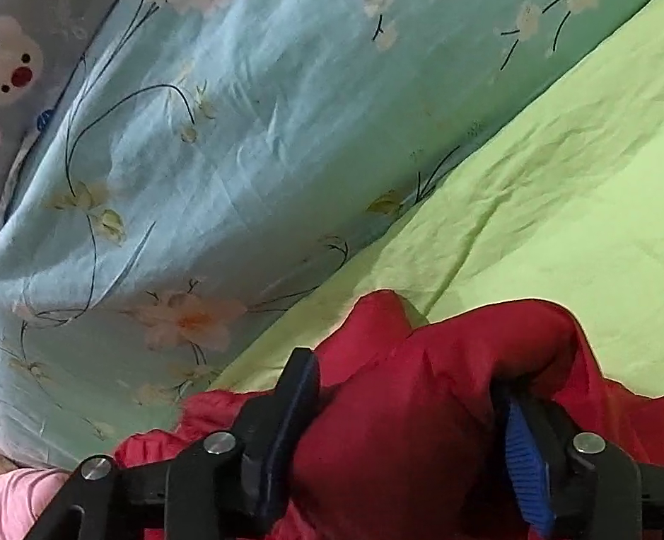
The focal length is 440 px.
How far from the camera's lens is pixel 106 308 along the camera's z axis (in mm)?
342

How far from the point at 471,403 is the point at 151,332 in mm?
343

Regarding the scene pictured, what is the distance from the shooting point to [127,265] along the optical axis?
0.313 m

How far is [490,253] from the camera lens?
26.0cm

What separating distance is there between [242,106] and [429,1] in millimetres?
128

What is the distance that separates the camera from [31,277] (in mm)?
330

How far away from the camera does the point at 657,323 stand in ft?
0.529

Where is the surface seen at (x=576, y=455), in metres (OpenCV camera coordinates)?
(0.045, 0.037, 0.068)

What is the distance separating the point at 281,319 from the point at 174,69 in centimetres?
22.3

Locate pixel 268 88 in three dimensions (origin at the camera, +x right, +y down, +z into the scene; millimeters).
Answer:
(-41, -108, 244)

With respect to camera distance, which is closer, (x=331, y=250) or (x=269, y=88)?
(x=269, y=88)

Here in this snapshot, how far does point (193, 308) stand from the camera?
13.93 inches

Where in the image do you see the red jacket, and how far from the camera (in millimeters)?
(405, 441), 92 millimeters

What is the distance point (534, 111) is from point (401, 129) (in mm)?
85

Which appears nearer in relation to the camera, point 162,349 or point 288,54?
point 288,54

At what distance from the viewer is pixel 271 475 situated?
0.077 metres

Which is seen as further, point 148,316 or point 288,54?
point 148,316

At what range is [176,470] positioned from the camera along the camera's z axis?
0.239 feet
